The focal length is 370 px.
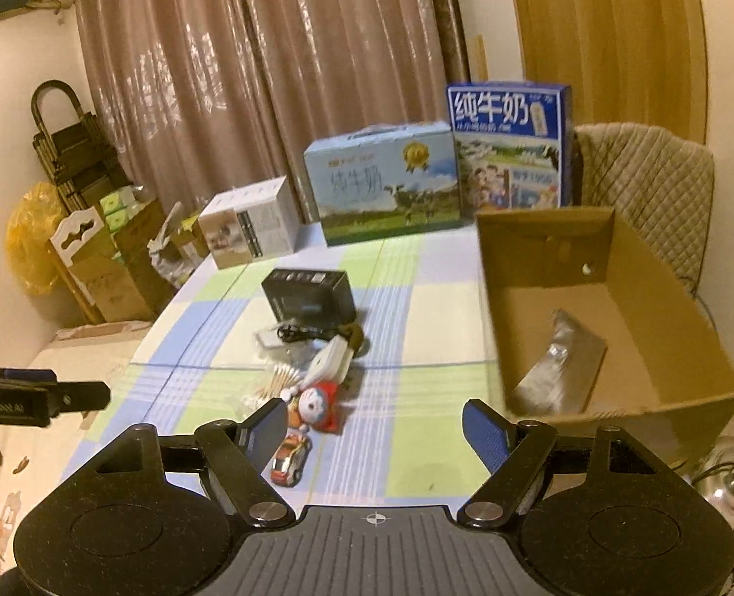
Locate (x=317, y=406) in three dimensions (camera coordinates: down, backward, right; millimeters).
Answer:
(116, -379, -54)

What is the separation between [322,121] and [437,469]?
1.53 m

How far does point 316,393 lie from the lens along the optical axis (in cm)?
38.7

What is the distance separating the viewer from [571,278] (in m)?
0.50

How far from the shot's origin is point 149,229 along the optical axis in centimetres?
129.7

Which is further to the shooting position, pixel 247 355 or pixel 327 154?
pixel 327 154

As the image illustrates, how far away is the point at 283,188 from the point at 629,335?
0.69m

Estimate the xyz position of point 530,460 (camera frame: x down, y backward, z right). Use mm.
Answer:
(36, -71, 37)

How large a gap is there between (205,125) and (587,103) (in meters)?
1.61

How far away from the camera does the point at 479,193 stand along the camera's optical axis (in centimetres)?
70.1

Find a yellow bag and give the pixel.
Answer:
[30,238]

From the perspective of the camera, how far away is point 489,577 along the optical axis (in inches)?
1.54

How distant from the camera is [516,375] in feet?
1.32

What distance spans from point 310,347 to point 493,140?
0.49 m

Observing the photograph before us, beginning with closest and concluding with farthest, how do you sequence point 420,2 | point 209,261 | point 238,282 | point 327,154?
point 327,154 < point 238,282 < point 209,261 < point 420,2

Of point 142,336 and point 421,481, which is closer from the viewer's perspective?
point 421,481

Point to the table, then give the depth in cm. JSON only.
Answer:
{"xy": [425, 468], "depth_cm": 33.6}

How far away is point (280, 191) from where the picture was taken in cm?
72.6

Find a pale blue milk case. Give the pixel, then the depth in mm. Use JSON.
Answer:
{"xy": [383, 183], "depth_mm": 670}

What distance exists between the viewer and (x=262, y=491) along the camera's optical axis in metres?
0.06

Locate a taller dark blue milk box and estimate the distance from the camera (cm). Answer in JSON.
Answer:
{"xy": [512, 146], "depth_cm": 59.6}
